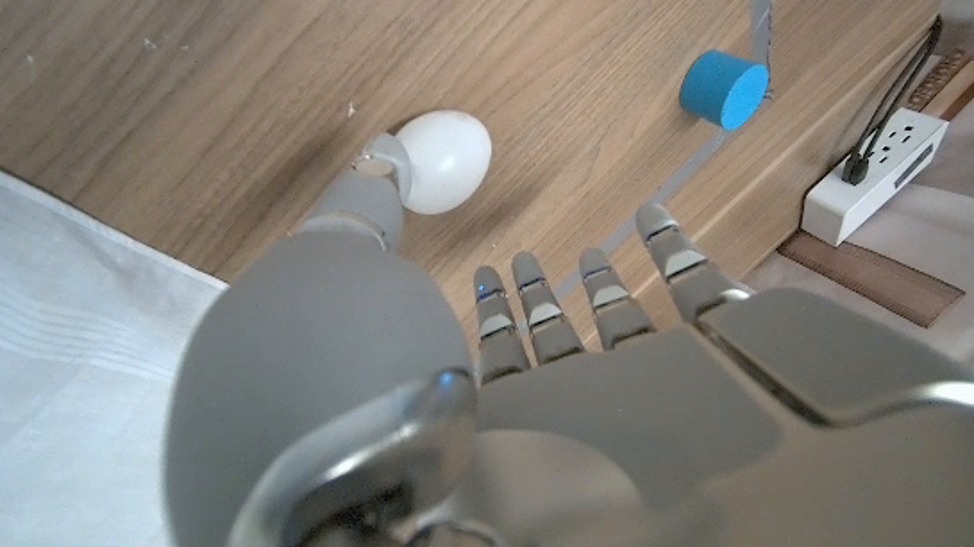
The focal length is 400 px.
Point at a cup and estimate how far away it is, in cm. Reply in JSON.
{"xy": [442, 161], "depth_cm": 18.0}
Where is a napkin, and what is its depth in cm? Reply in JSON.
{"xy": [25, 315], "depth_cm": 16.6}
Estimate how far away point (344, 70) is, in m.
0.17
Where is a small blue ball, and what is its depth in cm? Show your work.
Location: (724, 90)
Endpoints: (687, 74), (760, 103)
Span in the image = √((760 - 687)² + (103 - 74)²) = 79 px
Real span ≈ 5.3 cm
Depth = focal length × real span / span in the image = 400 × 5.3 / 79 = 26.8 cm
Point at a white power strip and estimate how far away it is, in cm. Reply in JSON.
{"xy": [892, 163], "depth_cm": 45.4}
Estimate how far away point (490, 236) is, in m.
0.27
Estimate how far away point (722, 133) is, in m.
0.33
